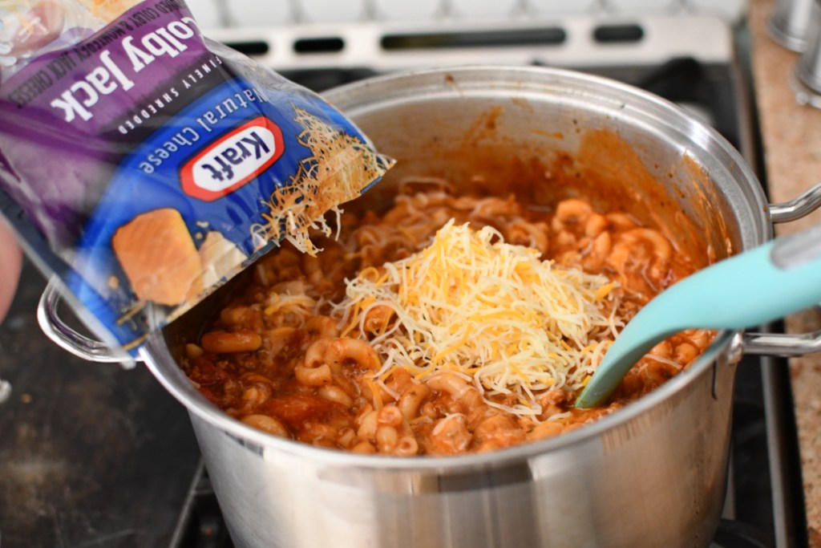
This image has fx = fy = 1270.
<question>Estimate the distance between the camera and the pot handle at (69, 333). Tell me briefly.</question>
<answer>56.2 cm.</answer>
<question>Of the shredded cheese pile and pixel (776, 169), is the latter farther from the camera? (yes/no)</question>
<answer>yes</answer>
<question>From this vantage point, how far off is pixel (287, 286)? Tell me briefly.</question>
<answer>The depth is 68.2 cm.</answer>
